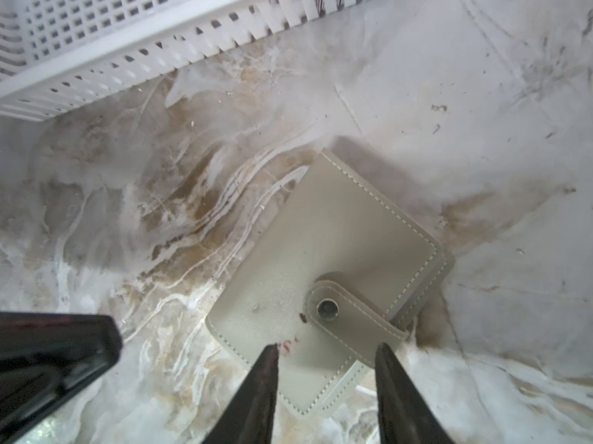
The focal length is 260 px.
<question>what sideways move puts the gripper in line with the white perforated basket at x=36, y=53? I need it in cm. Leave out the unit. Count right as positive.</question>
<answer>-18.8</answer>
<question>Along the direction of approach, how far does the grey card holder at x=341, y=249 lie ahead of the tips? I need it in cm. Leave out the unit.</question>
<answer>3.8</answer>
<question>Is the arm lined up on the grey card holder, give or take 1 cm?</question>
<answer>No</answer>
